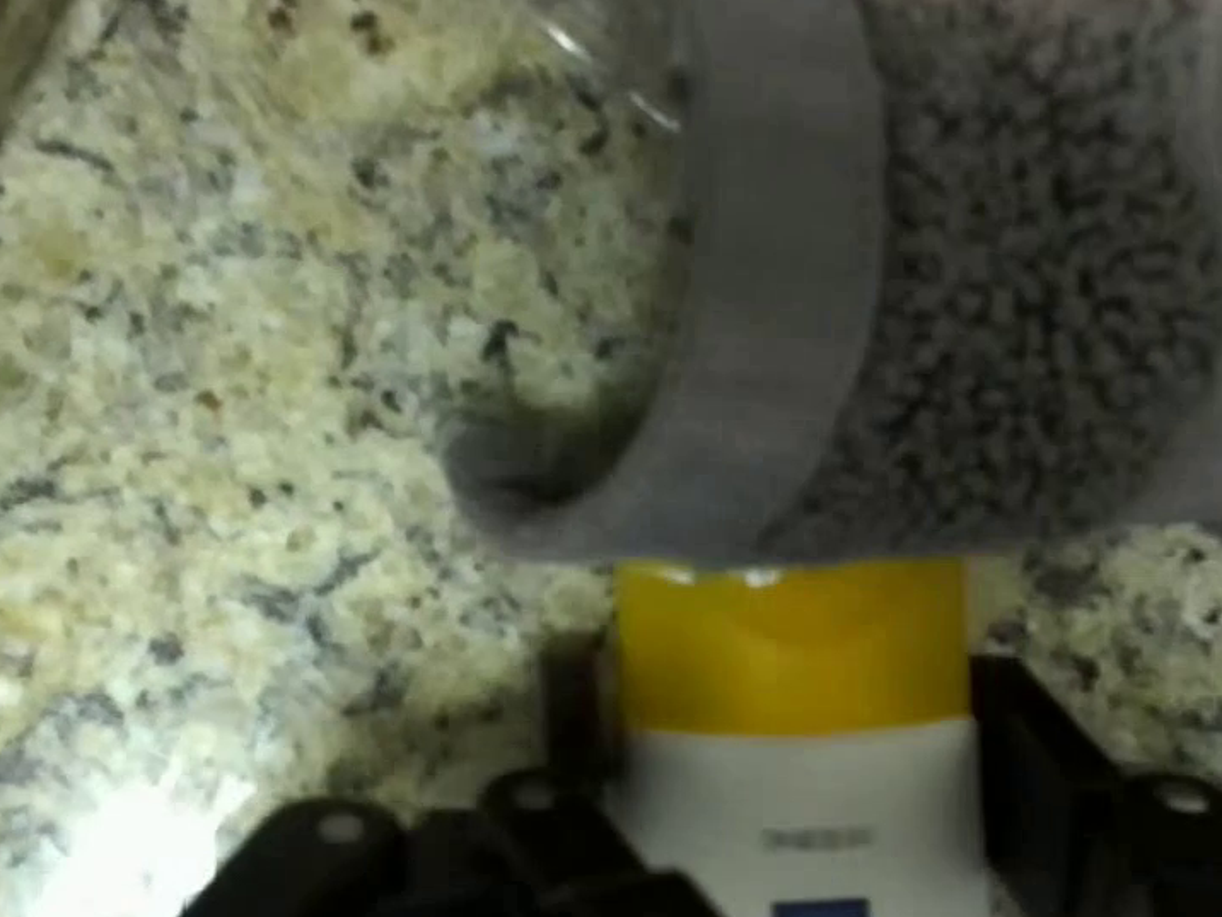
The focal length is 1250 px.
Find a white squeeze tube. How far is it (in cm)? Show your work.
Pixel: (797, 794)
Edges: (616, 786), (976, 782)
Apparent span = sqrt((976 - 616)**2 + (786 - 782)**2) = 360 px
Actual span ~ 4.3 cm
Distance from the camera = focal length * actual span / apparent span = 1250 * 4.3 / 360 = 14.9 cm
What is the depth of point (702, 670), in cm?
14.3
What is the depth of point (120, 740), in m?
0.157
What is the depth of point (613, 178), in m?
0.173
